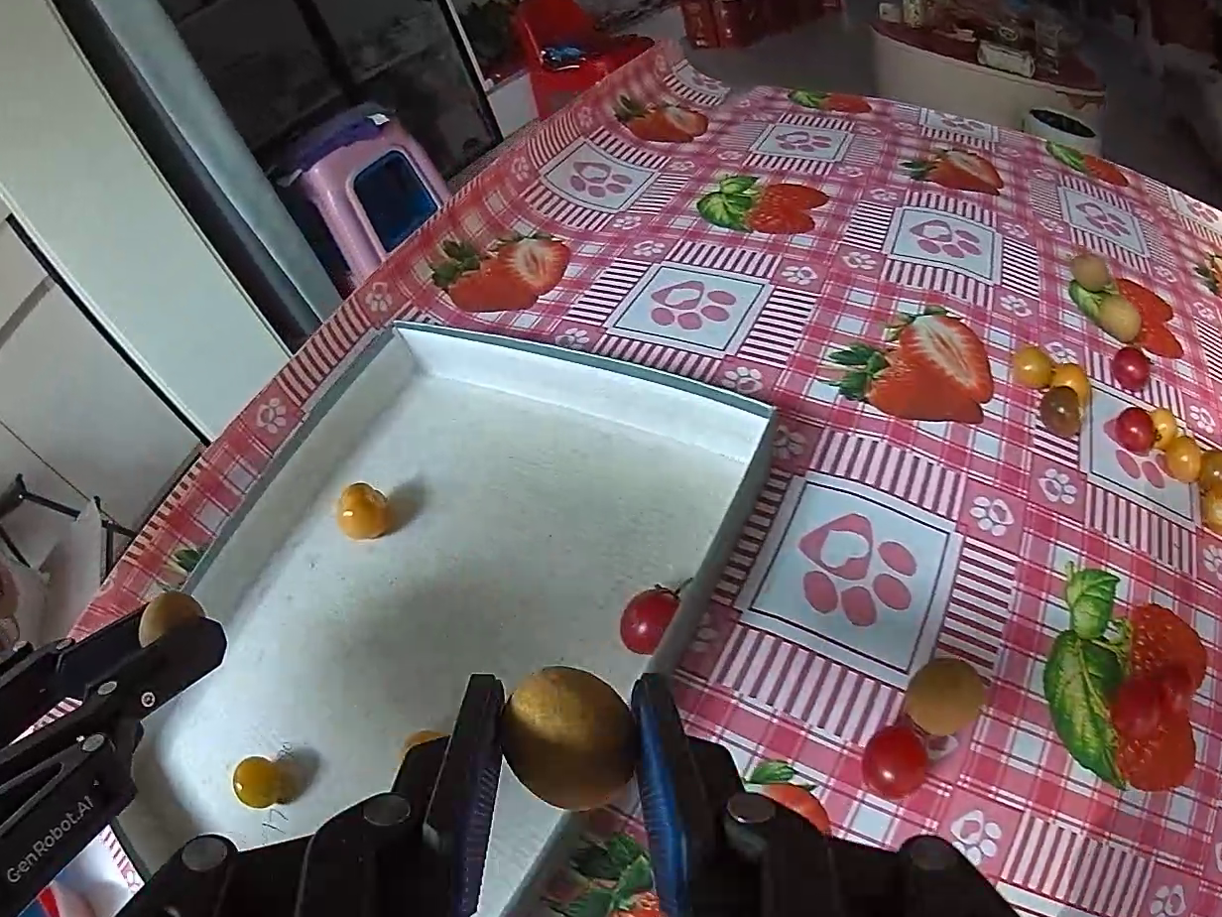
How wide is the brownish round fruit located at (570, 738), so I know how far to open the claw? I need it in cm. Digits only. 2.7
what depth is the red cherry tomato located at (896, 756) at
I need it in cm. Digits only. 15.8
